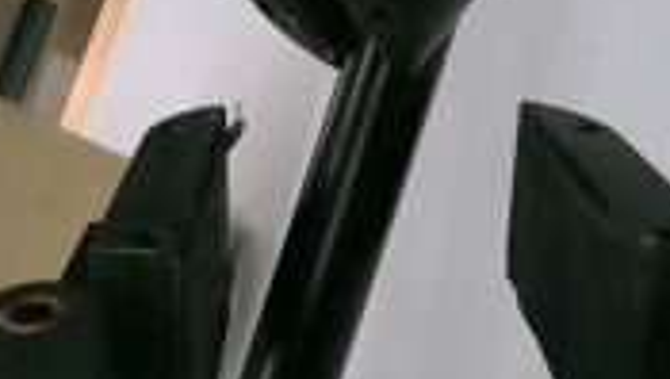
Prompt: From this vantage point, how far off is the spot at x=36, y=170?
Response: 237 millimetres

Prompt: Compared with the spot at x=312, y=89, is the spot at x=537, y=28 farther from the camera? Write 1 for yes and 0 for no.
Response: 0

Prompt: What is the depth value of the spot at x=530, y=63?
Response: 226 millimetres

